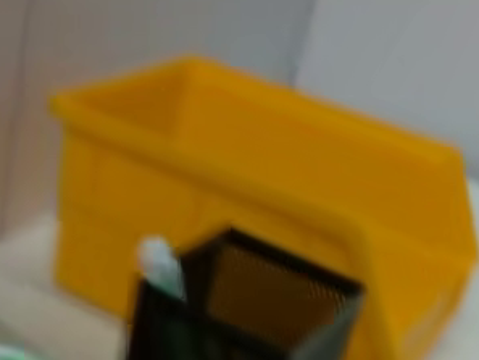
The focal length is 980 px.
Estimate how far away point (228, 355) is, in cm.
37.0
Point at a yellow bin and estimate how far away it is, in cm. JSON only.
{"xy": [386, 184], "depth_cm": 57.3}
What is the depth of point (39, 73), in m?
0.574
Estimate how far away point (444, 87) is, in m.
0.871
